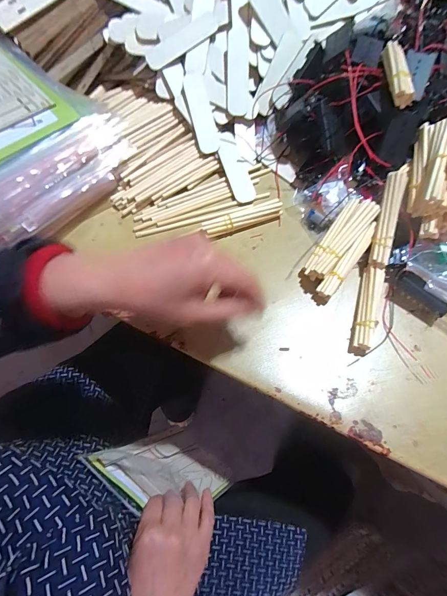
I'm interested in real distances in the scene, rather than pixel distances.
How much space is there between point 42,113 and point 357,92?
34.8cm

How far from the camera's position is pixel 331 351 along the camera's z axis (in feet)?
1.156

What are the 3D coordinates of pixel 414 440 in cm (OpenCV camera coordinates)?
(18.5, 13.8, 30.8)

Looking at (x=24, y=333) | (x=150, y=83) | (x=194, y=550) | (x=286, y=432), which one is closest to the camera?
(x=24, y=333)

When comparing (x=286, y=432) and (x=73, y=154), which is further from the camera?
(x=286, y=432)

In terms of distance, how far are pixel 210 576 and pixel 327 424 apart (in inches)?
10.43

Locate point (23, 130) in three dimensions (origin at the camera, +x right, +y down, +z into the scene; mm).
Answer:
(-208, -176, 377)

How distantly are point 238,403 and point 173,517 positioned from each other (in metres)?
0.601

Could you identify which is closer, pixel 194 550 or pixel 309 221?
pixel 194 550

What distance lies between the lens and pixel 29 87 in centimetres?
39.8

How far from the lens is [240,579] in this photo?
412 mm

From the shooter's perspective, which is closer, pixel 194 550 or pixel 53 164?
pixel 194 550

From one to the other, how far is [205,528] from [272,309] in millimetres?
249

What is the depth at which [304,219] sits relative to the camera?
0.416 meters

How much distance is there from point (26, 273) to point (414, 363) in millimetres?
364

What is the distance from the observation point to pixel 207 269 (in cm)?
25.9

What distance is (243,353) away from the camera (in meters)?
0.352

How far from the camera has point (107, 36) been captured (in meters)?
0.481

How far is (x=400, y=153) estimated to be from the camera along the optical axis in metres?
0.366

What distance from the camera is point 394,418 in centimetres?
31.8

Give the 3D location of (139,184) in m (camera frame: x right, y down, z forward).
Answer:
(-0.104, -0.144, 0.441)

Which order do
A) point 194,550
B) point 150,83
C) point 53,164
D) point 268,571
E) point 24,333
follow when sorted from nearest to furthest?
1. point 24,333
2. point 194,550
3. point 53,164
4. point 268,571
5. point 150,83

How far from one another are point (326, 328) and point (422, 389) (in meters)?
0.114
